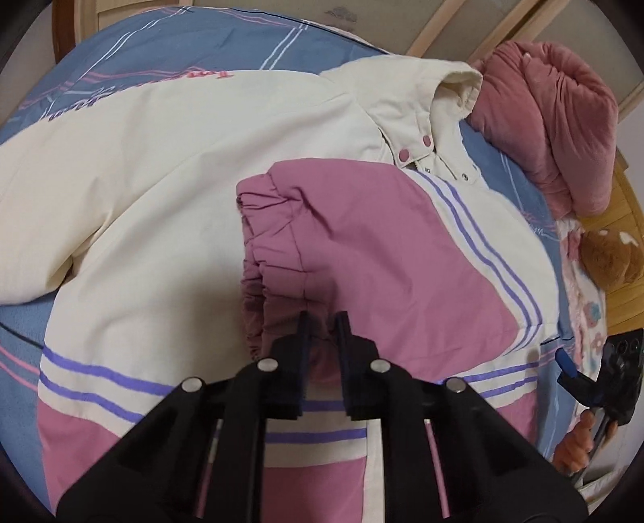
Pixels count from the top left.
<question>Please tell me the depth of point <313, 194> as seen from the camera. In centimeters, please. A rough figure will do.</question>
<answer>15</answer>
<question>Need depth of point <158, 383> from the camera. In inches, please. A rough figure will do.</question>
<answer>4</answer>
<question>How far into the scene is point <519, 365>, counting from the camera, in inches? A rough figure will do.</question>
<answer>8</answer>
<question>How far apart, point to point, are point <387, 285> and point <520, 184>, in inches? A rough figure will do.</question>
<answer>27</answer>
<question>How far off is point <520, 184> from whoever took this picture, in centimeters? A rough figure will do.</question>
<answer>51</answer>
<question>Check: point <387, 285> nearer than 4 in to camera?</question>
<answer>No</answer>
